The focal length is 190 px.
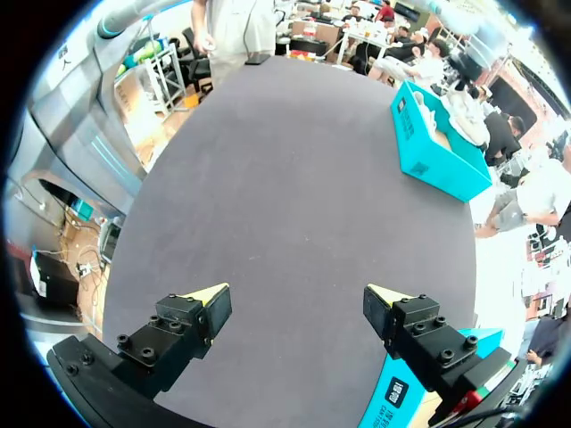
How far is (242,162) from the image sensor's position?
39.6 cm

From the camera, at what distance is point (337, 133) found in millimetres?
465

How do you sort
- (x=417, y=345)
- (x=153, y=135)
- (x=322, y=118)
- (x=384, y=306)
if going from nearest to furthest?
(x=417, y=345) → (x=384, y=306) → (x=322, y=118) → (x=153, y=135)

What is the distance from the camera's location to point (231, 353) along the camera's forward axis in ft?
0.838

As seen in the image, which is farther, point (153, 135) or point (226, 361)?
point (153, 135)

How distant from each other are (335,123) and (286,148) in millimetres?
178

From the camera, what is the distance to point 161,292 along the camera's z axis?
274 mm

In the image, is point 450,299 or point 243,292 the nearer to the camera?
point 243,292

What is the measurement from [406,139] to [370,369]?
57.6 centimetres

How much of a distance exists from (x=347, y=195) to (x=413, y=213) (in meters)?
0.181

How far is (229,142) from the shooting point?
0.415 meters

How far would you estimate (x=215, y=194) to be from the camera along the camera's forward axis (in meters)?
0.361

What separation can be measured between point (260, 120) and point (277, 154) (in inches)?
5.37

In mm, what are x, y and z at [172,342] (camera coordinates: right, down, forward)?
(-46, 45, 46)

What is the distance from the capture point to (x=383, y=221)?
382 mm

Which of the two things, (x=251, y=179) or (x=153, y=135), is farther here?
(x=153, y=135)

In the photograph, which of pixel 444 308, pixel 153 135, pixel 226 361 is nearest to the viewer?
pixel 226 361

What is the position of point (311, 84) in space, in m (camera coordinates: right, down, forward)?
(0.049, -0.498, 0.562)

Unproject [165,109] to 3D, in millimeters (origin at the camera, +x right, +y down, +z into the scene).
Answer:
(-1426, -1181, 1374)

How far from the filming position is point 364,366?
0.875 ft

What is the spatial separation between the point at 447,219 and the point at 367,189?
276 mm

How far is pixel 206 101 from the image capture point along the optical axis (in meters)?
0.477

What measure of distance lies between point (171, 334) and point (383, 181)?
0.474 m
